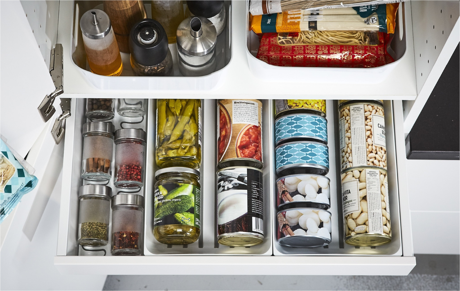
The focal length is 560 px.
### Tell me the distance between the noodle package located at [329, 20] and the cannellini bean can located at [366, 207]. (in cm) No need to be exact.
29 cm

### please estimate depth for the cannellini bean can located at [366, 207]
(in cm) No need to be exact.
87 cm

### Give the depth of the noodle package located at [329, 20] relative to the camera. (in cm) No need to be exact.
81 cm

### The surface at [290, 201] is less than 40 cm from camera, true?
no

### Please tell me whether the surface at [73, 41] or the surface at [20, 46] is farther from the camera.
the surface at [73, 41]

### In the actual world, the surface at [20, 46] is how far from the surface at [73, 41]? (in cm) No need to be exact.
14 cm

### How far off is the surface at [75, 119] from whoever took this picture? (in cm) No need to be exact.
92 cm

